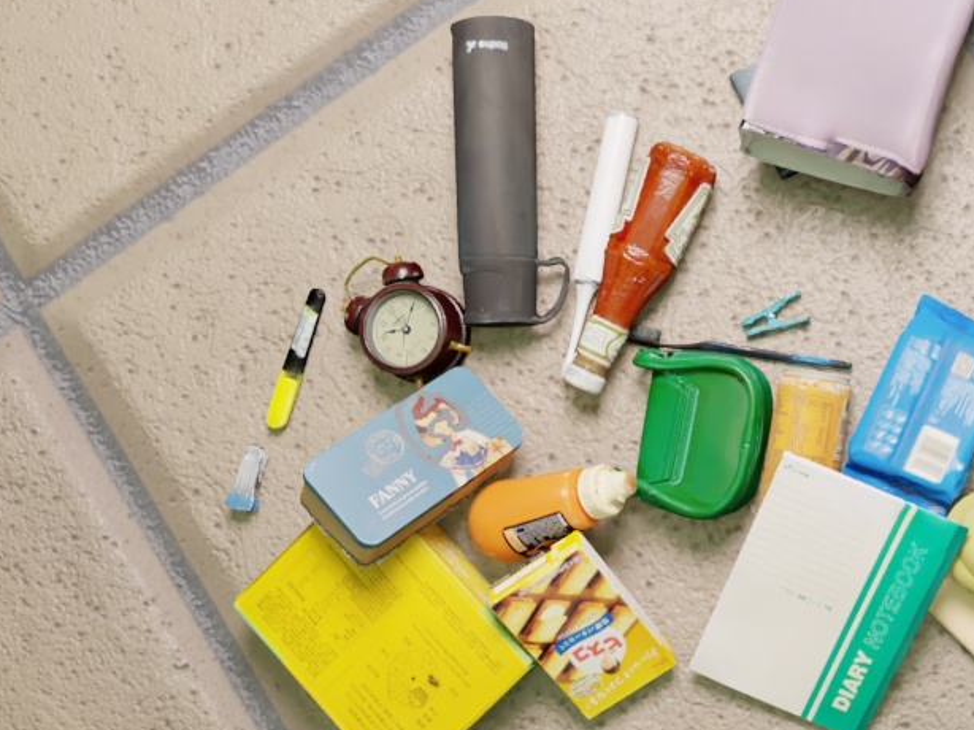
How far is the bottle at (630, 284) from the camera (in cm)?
115.8
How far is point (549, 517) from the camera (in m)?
1.113
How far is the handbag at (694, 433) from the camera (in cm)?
114.8
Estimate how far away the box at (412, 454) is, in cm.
113.9
